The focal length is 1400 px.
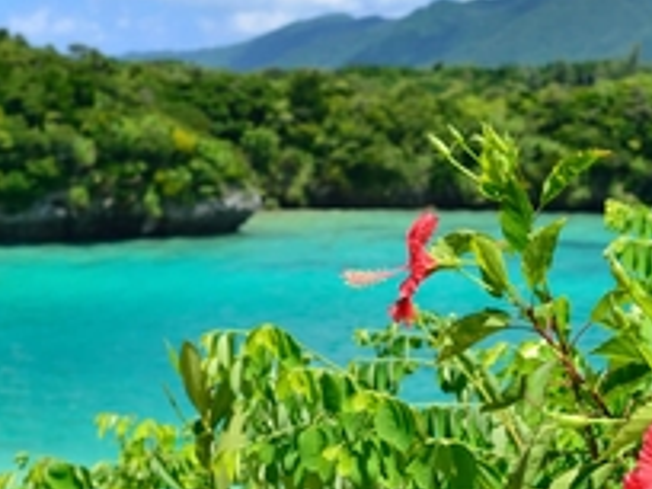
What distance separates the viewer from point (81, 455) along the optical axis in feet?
68.1

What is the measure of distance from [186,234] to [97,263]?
8194 millimetres

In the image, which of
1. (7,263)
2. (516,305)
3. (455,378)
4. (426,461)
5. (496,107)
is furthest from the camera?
(496,107)

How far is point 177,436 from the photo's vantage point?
2.58m

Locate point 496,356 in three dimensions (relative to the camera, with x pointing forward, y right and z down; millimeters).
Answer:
(2058, 249, 165)

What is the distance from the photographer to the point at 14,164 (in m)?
53.6

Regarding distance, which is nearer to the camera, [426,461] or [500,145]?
[500,145]

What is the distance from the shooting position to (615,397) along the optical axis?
1.43 meters

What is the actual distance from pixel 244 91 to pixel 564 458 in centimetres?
6707

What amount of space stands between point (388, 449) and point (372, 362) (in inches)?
12.7

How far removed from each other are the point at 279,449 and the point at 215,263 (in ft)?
154

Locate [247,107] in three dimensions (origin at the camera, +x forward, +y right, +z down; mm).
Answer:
(67266, -3813, -6590)

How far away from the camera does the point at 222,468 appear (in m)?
1.54

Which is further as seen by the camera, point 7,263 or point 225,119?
point 225,119

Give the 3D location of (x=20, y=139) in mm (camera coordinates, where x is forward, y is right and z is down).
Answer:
(54000, -11933, -4109)

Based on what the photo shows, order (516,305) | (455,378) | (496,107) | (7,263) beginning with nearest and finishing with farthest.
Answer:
1. (516,305)
2. (455,378)
3. (7,263)
4. (496,107)

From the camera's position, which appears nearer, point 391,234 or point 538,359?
point 538,359

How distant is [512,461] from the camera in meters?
1.67

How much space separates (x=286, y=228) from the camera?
59839 millimetres

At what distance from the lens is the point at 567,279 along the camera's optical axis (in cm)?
4438

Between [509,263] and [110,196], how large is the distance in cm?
5424

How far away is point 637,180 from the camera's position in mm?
60701

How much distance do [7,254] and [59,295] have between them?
11.0 m
